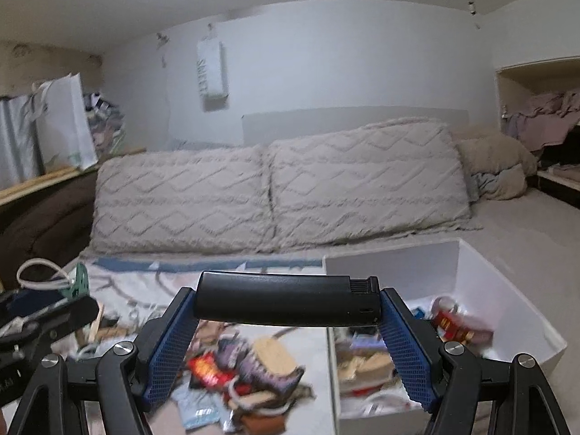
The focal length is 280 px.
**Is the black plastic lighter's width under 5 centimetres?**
yes

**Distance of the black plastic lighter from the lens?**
~10.7 centimetres

